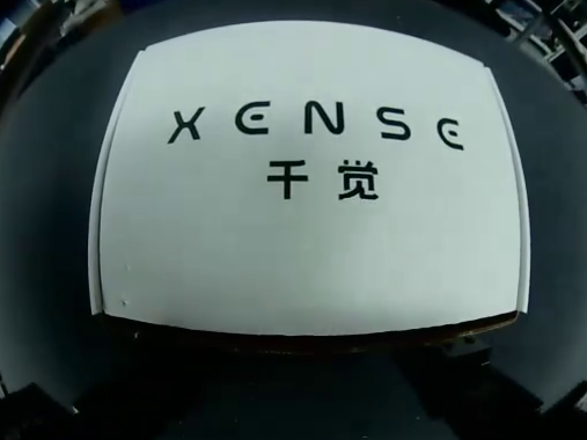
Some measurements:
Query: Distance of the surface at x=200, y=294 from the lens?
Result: I'd say 85mm.
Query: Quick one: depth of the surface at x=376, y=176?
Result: Approximately 93mm.
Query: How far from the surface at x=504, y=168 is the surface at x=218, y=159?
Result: Best guess: 143mm.
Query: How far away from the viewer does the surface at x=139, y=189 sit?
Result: 96mm from the camera.
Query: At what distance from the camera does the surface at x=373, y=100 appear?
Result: Close to 99mm.
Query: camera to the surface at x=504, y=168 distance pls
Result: It's about 92mm away.
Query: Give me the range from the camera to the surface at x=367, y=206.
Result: 91mm from the camera.
